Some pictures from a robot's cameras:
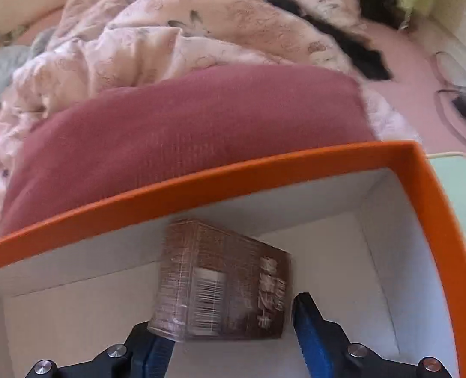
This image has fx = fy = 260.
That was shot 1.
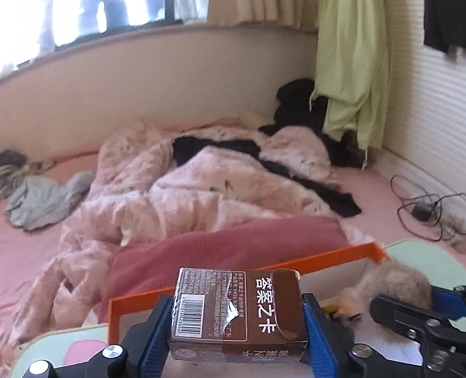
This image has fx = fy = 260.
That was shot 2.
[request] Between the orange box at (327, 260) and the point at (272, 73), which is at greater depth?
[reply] The point at (272, 73).
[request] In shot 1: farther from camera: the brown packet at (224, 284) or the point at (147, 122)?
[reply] The point at (147, 122).
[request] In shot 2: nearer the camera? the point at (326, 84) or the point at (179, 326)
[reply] The point at (179, 326).
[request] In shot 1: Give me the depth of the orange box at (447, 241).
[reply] 6.9 centimeters.
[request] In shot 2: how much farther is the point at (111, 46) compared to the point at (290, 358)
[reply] 88.0 centimeters.
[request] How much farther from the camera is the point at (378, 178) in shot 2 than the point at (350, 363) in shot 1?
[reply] 81.1 centimeters.
